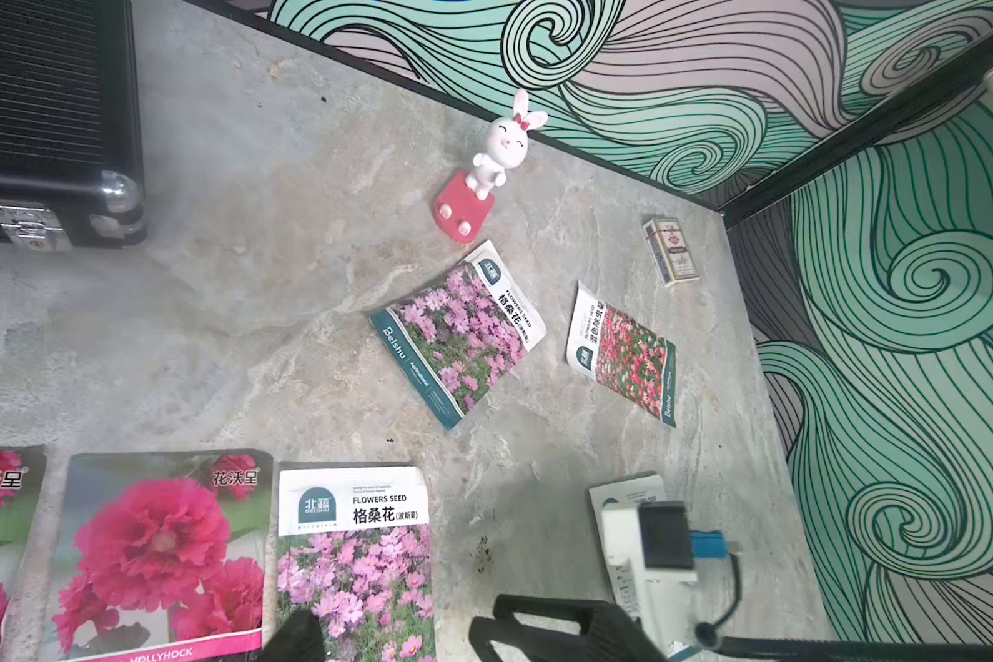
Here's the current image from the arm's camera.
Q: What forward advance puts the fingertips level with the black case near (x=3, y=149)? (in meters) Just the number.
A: 0.186
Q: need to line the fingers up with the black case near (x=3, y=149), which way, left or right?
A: left
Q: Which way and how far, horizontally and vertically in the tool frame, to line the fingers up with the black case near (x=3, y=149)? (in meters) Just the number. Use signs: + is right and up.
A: (-0.237, 0.091)
